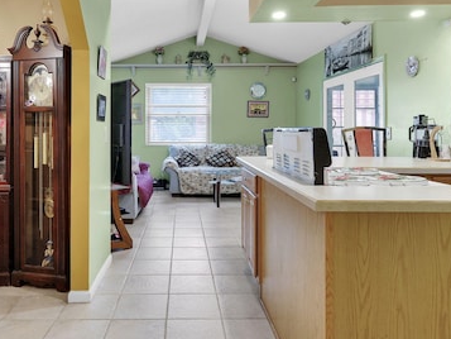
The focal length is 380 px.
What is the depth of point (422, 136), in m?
3.36
